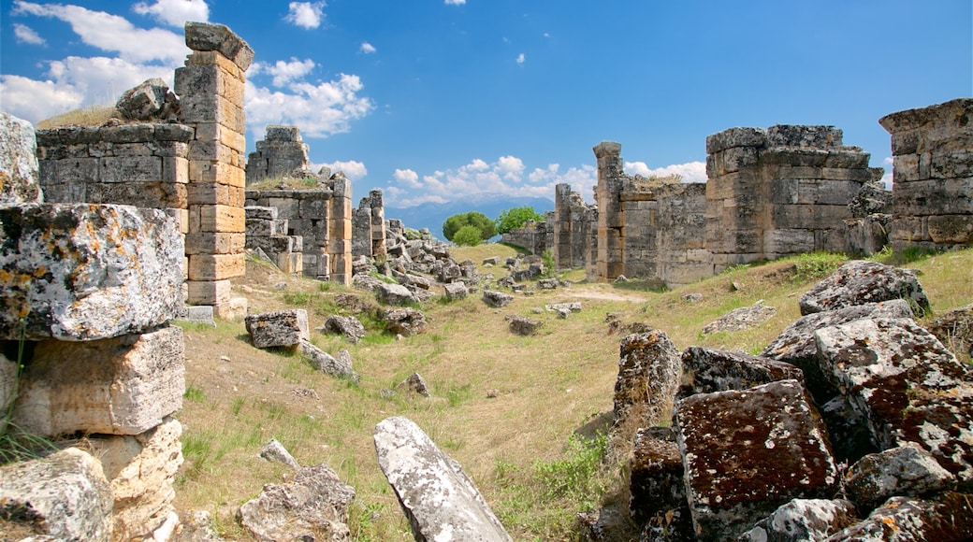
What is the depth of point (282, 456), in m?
4.86
